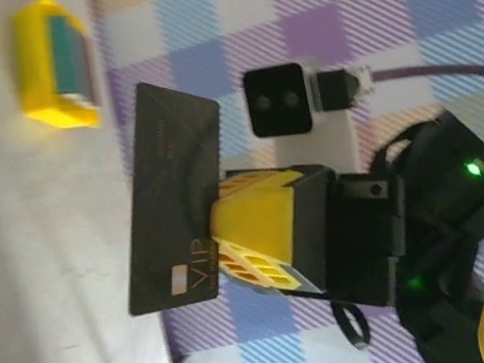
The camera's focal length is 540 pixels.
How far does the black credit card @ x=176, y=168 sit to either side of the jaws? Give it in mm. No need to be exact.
Left: 12 millimetres
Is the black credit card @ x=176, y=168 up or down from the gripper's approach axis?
Down
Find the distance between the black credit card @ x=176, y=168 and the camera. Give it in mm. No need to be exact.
Approximately 213 millimetres
